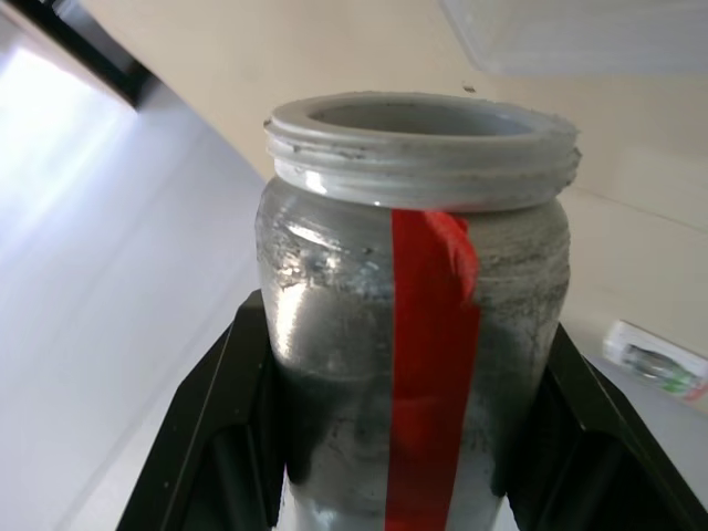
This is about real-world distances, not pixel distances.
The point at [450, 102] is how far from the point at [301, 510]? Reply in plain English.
~7 cm
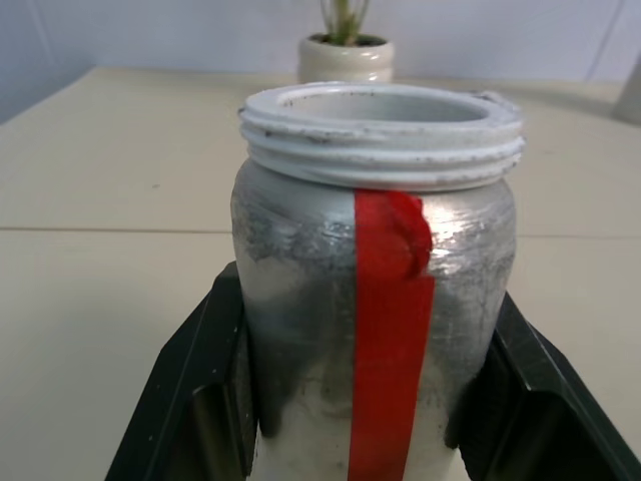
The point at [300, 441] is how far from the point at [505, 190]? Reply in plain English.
~5 cm
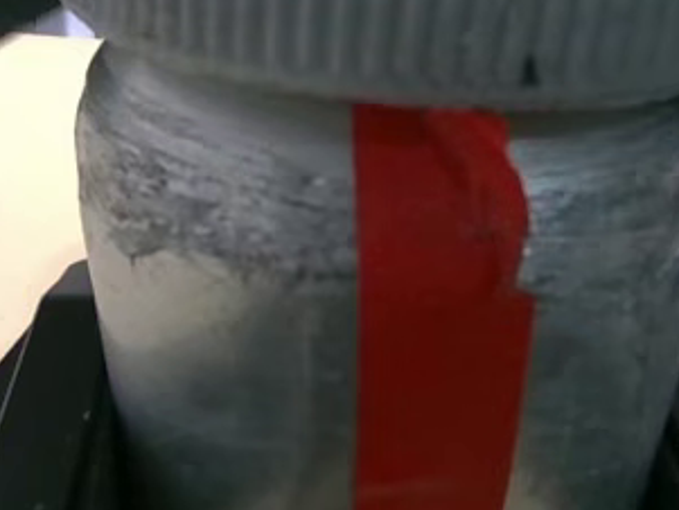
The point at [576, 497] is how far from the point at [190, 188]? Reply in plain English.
~3 cm
